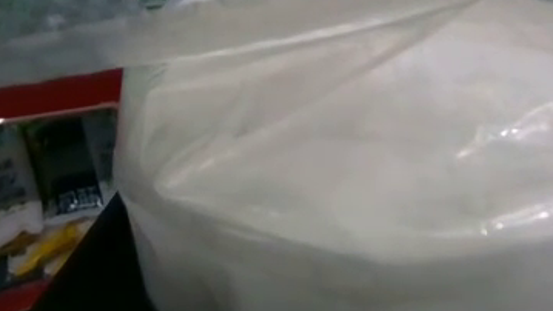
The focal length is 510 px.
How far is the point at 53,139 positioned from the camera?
0.72 m

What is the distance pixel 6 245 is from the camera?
2.230 feet

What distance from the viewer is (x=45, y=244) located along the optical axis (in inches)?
27.24

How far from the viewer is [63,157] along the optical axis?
0.71m

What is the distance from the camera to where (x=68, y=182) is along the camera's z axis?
2.281 ft

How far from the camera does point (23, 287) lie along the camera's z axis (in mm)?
707

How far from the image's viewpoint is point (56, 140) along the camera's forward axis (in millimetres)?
722

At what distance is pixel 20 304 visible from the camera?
0.71m
